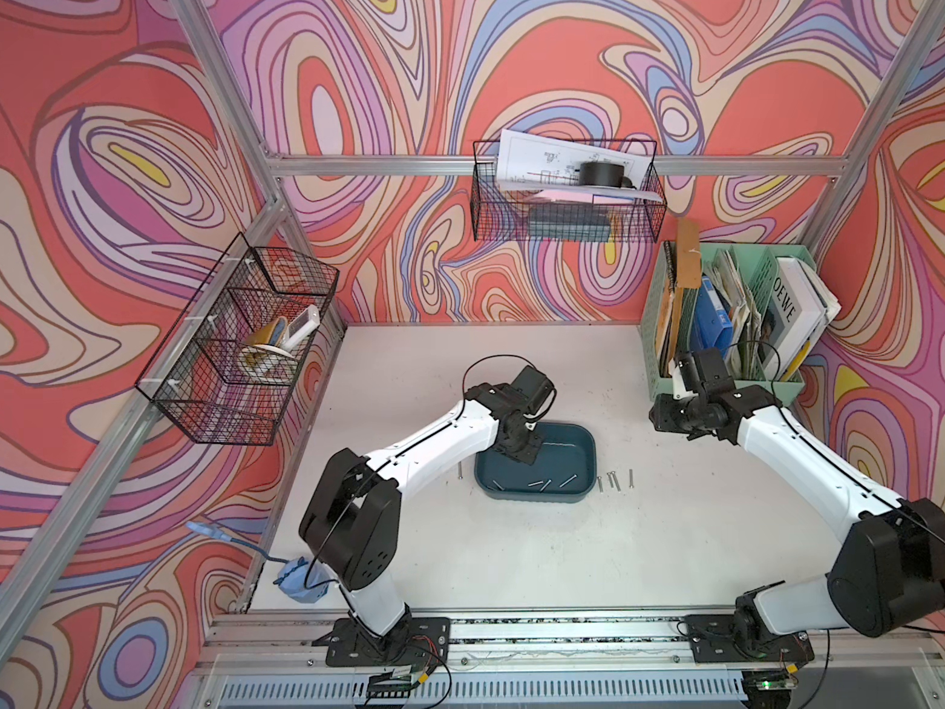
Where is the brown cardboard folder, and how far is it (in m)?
(688, 247), 0.891 m
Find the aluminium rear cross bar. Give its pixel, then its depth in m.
(797, 163), 0.932 m
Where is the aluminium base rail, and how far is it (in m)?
(242, 655), 0.744 m
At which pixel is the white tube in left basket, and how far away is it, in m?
(308, 319), 0.759 m
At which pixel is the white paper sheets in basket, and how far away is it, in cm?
(537, 168), 88.2 cm
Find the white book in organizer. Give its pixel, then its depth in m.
(802, 309), 0.889 m
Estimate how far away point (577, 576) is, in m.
0.825
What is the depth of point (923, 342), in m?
0.756
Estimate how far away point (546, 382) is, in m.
0.719
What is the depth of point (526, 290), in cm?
119.5
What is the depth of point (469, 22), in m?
0.756
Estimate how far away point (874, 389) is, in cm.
86.4
